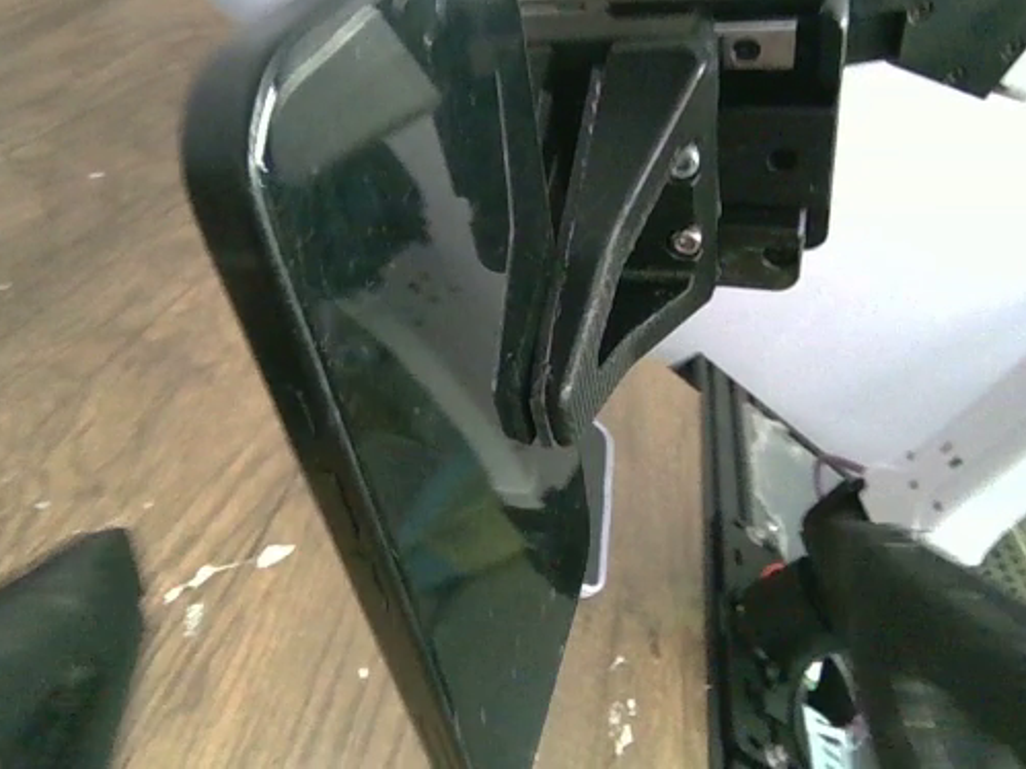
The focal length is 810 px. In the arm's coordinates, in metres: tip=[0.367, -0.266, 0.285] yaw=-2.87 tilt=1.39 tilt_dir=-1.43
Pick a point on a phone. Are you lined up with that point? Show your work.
Phone: at (373, 399)
Going straight down, the gripper lands at: (418, 633)
Offset right in the picture ~ -0.022 m
Offset up in the picture ~ 0.009 m
Picture right, in the arm's axes = (cos(yaw), sin(yaw)) = (cos(-2.87), sin(-2.87)) = (-0.963, -0.268)
Picture up, in the arm's axes = (-sin(yaw), cos(yaw)) = (0.268, -0.963)
Move = offset right * picture right + offset up * picture up = -0.022 * (-0.963, -0.268) + 0.009 * (0.268, -0.963) = (0.024, -0.003) m
New position = tip + move = (0.367, -0.266) + (0.024, -0.003) = (0.391, -0.269) m
Distance to move = sqrt(0.024**2 + (-0.003)**2) = 0.024 m
Lined up (within 0.02 m)? 0.024 >= 0.02, so no
